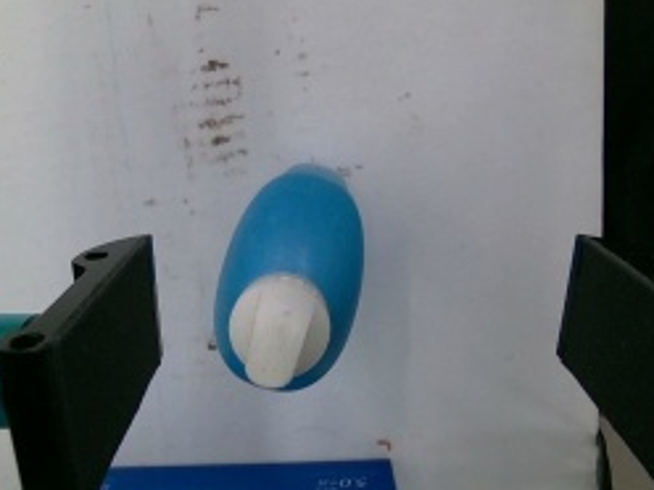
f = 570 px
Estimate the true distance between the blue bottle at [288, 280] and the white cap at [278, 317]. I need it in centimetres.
1.6 cm.
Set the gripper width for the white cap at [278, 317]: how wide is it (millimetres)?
32 mm.
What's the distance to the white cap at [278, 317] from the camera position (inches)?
7.0 in.
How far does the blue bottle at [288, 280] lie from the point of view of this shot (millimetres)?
190 mm.
